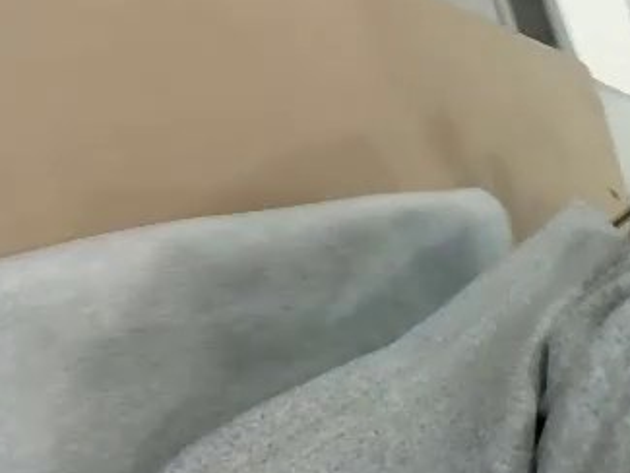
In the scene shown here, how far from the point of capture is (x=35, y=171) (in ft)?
0.538

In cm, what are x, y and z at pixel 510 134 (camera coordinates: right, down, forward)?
(12.1, -6.5, 42.4)

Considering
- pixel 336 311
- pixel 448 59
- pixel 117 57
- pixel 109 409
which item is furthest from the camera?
pixel 448 59

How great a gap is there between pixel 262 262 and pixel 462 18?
26.2 cm

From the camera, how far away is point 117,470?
6.29 inches

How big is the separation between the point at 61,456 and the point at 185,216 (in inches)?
3.08

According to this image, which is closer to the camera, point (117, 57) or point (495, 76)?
point (117, 57)

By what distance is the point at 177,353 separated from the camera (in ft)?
0.606

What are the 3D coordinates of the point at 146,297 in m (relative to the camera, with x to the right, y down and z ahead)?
(-0.045, 0.016, 0.181)

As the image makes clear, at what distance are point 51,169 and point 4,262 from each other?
28 millimetres

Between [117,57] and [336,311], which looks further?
[336,311]

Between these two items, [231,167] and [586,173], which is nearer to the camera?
[231,167]

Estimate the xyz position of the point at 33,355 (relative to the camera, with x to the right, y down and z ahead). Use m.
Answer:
(-0.065, 0.026, 0.151)

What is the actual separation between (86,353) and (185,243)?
46mm

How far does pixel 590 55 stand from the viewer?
716mm

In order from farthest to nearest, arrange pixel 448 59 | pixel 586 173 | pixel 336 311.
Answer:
1. pixel 586 173
2. pixel 448 59
3. pixel 336 311

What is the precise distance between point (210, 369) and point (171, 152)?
63mm

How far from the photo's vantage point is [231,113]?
0.226 metres

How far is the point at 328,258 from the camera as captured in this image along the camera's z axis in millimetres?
243

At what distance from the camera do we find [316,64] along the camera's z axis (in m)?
0.272

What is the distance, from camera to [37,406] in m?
0.149

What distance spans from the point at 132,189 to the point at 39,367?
57 millimetres

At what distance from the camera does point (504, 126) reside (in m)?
0.419
